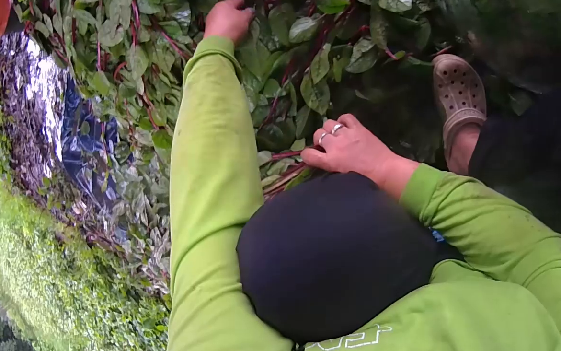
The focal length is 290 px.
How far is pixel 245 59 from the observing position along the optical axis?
0.482 meters

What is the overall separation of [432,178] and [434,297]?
16.4 centimetres

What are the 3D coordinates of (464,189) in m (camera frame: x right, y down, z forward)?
(0.216, 0.015, 0.296)

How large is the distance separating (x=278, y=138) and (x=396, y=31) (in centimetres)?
32.1

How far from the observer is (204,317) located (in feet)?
0.666

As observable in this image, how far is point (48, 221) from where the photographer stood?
9.505ft

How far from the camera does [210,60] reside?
1.132 feet

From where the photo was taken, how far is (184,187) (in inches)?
11.21

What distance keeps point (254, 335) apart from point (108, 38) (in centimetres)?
52.3

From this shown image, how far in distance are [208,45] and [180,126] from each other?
0.132 meters

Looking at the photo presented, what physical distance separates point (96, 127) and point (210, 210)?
3.429ft

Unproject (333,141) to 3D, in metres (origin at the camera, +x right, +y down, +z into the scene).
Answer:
(0.076, -0.049, 0.416)

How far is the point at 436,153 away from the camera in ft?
1.824

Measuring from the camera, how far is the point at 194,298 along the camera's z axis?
21.5 centimetres

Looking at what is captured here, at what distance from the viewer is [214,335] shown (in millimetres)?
193

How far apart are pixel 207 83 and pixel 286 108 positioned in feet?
0.776

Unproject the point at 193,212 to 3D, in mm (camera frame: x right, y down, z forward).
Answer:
(-83, 35, 269)

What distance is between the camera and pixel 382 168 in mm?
378
